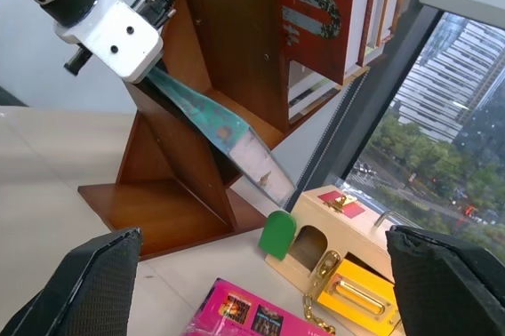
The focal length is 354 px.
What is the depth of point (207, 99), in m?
0.284
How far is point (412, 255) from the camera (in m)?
0.086
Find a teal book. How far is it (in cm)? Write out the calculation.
Position in the image: (219, 125)
Endpoints: (213, 142), (239, 115)
Apparent size = sqrt((239 - 213)^2 + (142 - 115)^2) = 37 px
True size ≈ 2.9 cm
Depth = focal length * true size / apparent size = 354 * 2.9 / 37 = 27.7 cm
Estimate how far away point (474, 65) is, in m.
0.772
